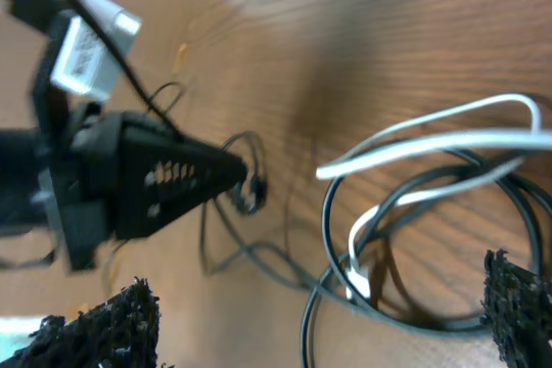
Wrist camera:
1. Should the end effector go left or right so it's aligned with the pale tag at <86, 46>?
Left.
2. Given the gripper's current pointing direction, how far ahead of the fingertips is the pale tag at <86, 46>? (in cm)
8.9cm.
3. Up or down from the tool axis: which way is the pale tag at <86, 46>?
Up.
